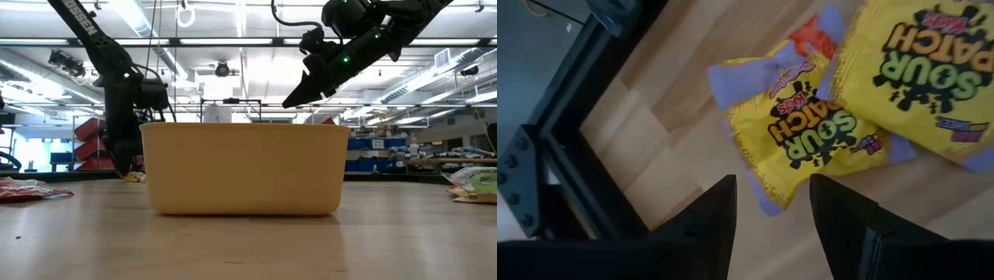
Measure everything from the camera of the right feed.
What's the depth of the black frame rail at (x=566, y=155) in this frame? 6.4 inches
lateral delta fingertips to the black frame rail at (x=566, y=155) left: 5.0 inches
